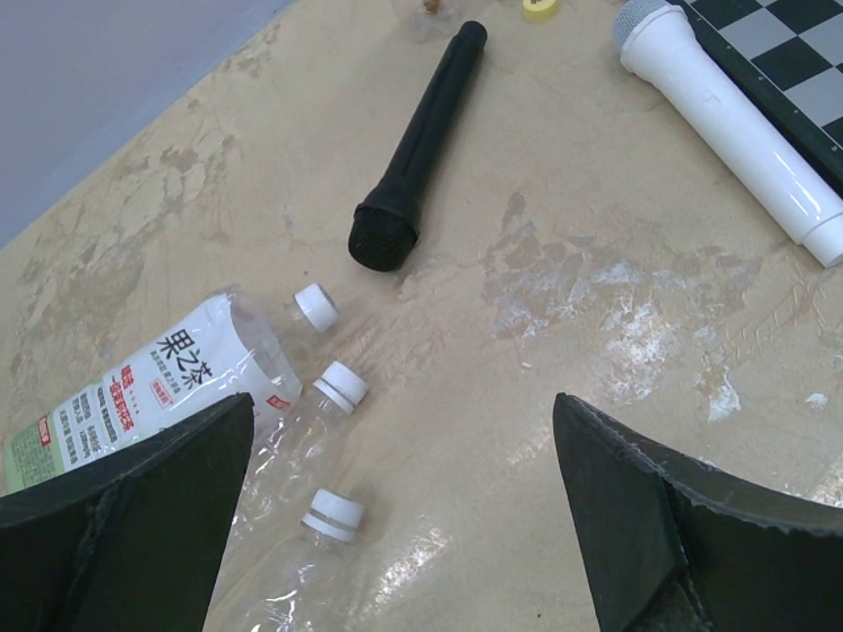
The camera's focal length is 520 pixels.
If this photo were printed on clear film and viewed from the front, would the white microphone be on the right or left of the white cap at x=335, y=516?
right
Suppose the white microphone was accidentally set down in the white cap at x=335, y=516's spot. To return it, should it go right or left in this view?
right
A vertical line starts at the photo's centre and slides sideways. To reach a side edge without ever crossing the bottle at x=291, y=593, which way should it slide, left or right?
right
